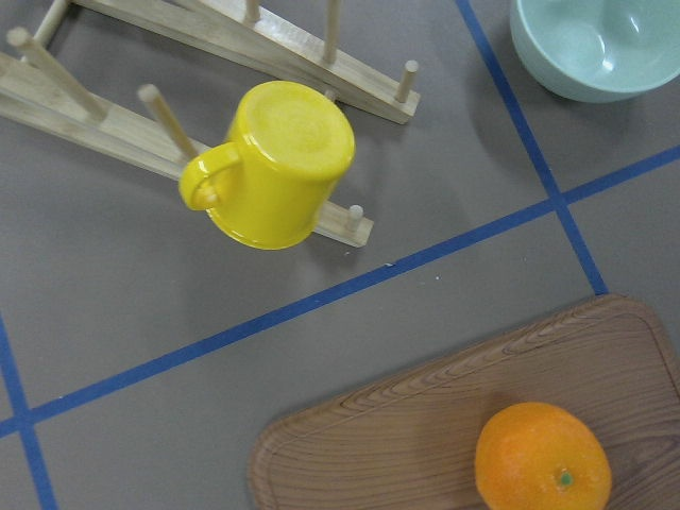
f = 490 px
For the yellow cup located at (262, 185), the width is 62 millimetres.
In the depth comparison of the green bowl located at (591, 50) and the orange located at (539, 459), the closer one is the orange.
The distance between the camera and the yellow cup located at (262, 185) comes out to 251 millimetres.
The maximum extent of the yellow cup located at (262, 185) is roughly 94 millimetres.
